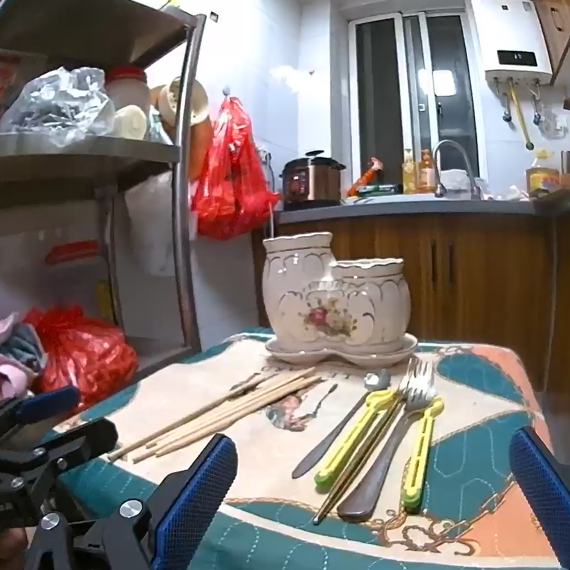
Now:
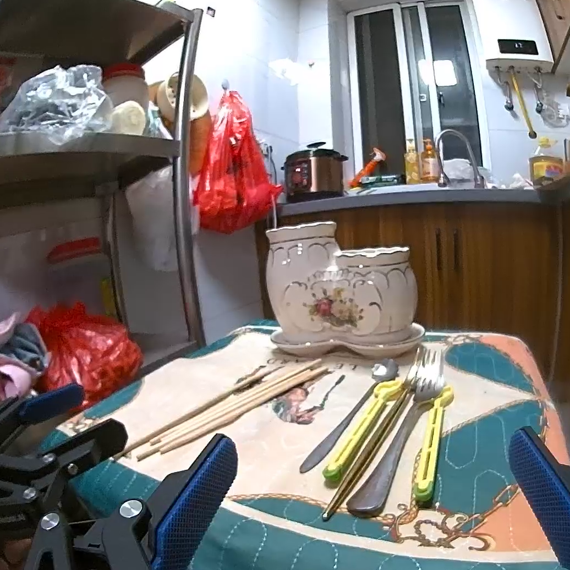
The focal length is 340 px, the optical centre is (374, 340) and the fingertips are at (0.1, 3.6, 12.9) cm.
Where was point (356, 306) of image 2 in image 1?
[350, 317]
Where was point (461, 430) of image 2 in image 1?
[450, 439]
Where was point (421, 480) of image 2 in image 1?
[409, 487]
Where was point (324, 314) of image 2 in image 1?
[318, 324]
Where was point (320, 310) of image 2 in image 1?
[314, 319]
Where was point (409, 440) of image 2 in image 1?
[399, 448]
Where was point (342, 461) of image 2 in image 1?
[333, 467]
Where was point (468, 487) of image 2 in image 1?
[455, 495]
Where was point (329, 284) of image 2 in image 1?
[323, 294]
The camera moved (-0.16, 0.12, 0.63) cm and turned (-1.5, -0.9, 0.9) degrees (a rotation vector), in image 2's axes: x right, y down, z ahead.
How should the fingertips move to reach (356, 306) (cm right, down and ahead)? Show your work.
In image 1: (350, 317)
Lens distortion: small
Without the rotation = (350, 317) rotated by (1.5, 0.9, -0.9) degrees = (355, 308)
Shift in y = 308 - 306 = 2 px, too small to triangulate
Depth by eye ~ 35.3 cm
Right of the camera = (x - centre x) * depth / focal length = (356 - 374) * 35.3 / 340 = -1.9 cm
Down from the camera = (y - centre y) * depth / focal length = (306 - 340) * 35.3 / 340 = -3.5 cm
From the fingertips = (right, down, depth) - fingertips = (-1.9, -3.5, 35.3) - (0.1, 3.6, 12.9) = (-2.0, -7.1, 22.4) cm
Between the fingers? no
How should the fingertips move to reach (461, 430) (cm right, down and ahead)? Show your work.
In image 1: (450, 439)
Lens distortion: small
Without the rotation = (450, 439) rotated by (1.5, 0.9, -0.9) degrees = (457, 429)
Shift in x = 457 - 461 = -4 px, too small to triangulate
Depth by eye ~ 23.2 cm
Right of the camera ~ 6.2 cm
Down from the camera ~ 6.4 cm
From the fingertips = (right, down, depth) - fingertips = (6.2, 6.4, 23.2) - (0.1, 3.6, 12.9) = (6.1, 2.8, 10.3) cm
Between the fingers? no
